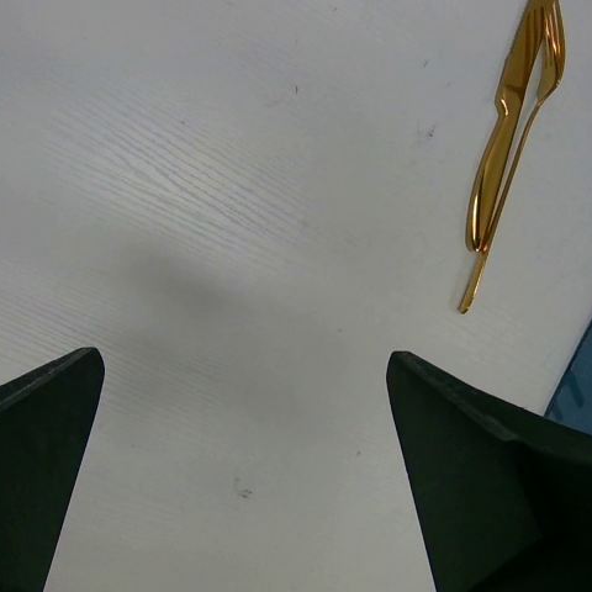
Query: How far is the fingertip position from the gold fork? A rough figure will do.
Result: about 0.33 m
